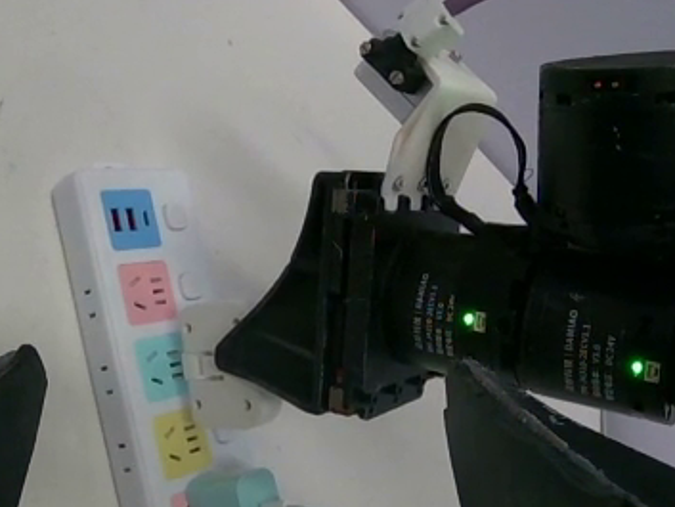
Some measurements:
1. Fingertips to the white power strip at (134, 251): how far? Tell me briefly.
Roughly 10.8 inches.
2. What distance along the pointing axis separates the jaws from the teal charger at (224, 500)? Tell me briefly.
Roughly 2.9 inches ahead of the tips.
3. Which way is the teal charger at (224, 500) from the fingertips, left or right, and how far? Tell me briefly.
Maybe 0.7 inches left.
